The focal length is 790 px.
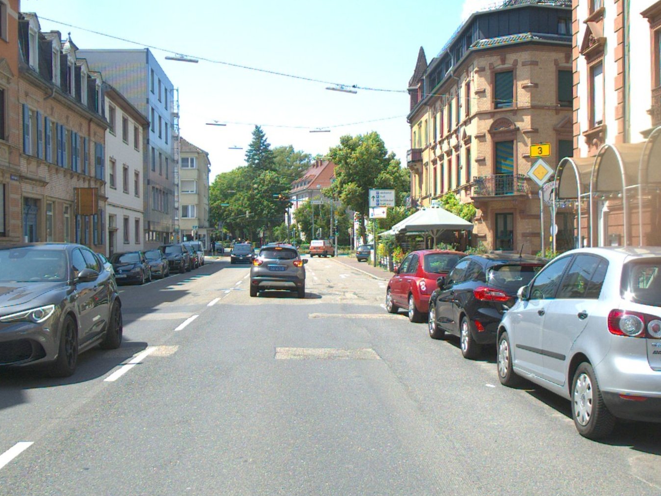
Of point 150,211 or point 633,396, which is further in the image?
point 150,211

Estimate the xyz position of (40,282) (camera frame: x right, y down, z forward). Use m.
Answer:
(-3.79, 0.43, 10.26)

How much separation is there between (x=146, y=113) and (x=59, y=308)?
160ft

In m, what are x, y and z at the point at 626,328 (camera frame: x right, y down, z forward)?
(2.37, 0.62, 6.44)

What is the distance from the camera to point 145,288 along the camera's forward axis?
30.6 metres

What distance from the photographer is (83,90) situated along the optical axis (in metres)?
39.6

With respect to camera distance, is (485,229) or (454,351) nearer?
(454,351)

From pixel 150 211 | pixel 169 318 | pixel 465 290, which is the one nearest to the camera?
pixel 465 290

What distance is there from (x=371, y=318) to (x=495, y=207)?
24.3m

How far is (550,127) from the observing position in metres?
39.9

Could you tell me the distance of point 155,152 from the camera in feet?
193

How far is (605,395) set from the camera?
258 inches

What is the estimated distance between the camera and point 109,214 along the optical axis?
44.6 m

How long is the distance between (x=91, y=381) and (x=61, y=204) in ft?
93.6

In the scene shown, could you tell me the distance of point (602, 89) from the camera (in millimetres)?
24585

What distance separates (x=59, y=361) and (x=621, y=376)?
674 centimetres

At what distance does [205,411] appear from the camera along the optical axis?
24.9 ft

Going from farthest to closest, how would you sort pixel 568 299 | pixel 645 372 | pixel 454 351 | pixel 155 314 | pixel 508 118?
pixel 508 118
pixel 155 314
pixel 454 351
pixel 568 299
pixel 645 372

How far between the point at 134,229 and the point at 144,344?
4105 cm

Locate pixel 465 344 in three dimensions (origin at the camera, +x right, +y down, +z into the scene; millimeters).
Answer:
(1976, 1334, 11684)

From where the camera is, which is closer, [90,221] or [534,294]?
[534,294]

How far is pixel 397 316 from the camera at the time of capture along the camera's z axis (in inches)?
719

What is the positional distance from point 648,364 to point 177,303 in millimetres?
17267
